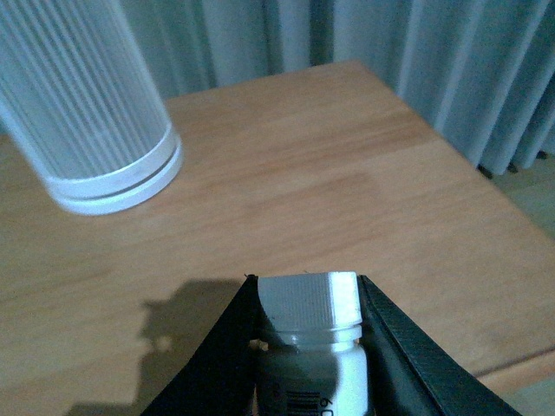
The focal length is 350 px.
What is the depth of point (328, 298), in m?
0.084
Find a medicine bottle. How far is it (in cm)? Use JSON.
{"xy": [340, 378], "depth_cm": 7.6}
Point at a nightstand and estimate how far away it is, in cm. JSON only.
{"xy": [303, 172], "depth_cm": 30.5}
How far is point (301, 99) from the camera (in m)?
0.387
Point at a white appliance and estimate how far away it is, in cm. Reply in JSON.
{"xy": [88, 112], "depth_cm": 23.7}
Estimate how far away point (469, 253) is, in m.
0.237
